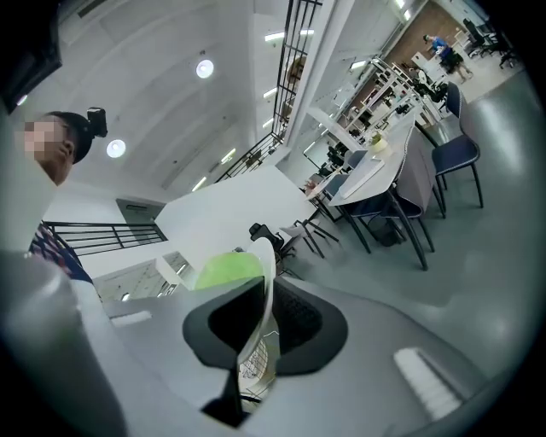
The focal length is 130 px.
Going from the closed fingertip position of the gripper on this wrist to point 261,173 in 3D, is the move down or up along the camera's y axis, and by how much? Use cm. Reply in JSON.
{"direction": "up", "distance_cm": 132.0}

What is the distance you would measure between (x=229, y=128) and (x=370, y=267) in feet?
23.584

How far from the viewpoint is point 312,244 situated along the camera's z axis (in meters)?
2.718

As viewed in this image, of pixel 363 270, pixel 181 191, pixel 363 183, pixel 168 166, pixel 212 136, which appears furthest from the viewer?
pixel 181 191

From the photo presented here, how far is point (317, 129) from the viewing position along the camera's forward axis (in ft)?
18.366

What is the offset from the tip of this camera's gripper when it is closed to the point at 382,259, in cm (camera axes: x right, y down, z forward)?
(110.5, 37.4, 88.8)

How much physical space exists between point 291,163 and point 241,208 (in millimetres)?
3669

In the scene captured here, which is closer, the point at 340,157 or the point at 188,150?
the point at 340,157

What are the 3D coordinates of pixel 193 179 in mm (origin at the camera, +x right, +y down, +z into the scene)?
(-4107, -1905, 6174)

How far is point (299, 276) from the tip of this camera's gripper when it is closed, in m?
2.328

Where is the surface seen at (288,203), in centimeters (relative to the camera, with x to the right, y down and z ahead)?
(53.3, -34.3, 370.1)

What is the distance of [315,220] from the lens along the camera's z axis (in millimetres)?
2009

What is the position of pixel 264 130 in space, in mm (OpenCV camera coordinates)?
(-290, -4562, 6185)

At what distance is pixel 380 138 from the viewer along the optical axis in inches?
31.87

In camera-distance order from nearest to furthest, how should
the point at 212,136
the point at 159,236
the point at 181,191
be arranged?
the point at 159,236 → the point at 212,136 → the point at 181,191

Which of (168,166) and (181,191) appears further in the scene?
(181,191)

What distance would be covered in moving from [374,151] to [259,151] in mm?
5229

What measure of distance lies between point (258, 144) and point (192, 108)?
10.467 ft

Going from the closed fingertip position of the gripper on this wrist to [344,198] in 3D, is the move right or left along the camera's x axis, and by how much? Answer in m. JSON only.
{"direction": "right", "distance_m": 0.554}

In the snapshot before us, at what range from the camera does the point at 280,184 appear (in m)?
3.777

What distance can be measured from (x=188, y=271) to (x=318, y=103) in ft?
24.310

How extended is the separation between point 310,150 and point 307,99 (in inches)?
133.72

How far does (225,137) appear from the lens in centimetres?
573.8

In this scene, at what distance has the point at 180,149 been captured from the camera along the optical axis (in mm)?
4536

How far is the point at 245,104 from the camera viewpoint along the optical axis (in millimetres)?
4872

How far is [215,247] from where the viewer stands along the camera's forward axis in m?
3.503

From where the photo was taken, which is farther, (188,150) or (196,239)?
(188,150)
